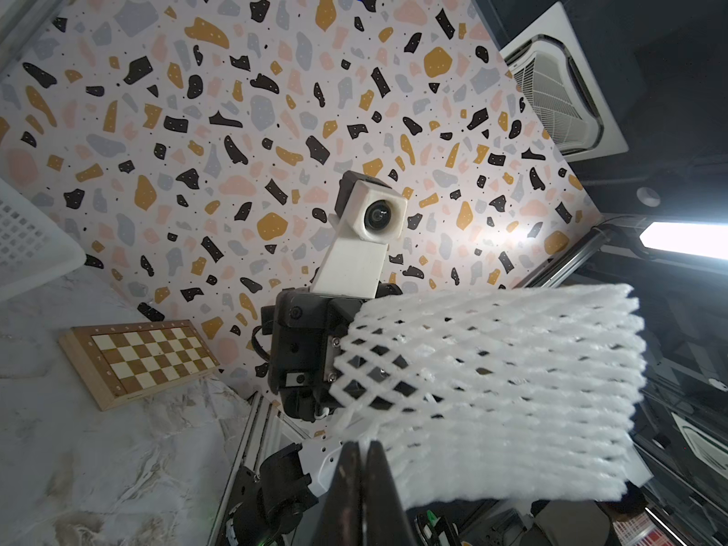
Do you think the point at (613, 292) or the point at (158, 134) is closer to the camera? the point at (613, 292)
From the camera, how far is the point at (344, 57)? about 64.5 cm
distance camera the point at (492, 121) about 72.2 cm
How far is the point at (396, 183) from where the picture was taken? about 71.2 cm
